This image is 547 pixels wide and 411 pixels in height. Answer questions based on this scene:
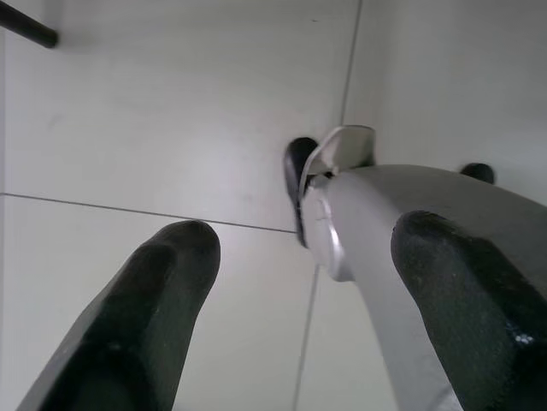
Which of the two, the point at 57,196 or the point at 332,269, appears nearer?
the point at 332,269

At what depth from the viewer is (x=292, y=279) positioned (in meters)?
0.633

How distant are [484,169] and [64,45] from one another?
71.7 cm

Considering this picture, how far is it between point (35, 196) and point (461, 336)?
27.87 inches

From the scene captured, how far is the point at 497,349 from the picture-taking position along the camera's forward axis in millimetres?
60

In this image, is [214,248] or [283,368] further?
[283,368]

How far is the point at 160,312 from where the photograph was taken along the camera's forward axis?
63mm

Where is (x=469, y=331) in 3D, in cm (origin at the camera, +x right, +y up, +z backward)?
(3.8, -2.5, -6.7)

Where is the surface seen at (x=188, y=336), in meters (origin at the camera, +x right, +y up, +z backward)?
(-0.021, -0.031, -0.083)

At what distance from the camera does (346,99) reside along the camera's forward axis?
1.865 ft

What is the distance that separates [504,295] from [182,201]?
57.8 centimetres

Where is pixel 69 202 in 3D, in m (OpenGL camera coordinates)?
(-0.362, 0.003, -0.610)

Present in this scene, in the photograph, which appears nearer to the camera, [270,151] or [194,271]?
[194,271]

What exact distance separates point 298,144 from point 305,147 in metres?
0.014

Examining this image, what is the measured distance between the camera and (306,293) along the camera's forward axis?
63.8 centimetres

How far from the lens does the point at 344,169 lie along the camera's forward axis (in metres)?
0.265

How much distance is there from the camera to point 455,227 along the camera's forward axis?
8.3 centimetres

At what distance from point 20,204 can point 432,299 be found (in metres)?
0.717

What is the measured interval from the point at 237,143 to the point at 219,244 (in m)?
0.489

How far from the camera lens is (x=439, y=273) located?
0.078 m

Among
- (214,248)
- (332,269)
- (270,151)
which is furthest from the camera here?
(270,151)

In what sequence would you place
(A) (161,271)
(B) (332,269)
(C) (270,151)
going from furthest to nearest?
(C) (270,151) → (B) (332,269) → (A) (161,271)

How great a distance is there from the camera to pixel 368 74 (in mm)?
561
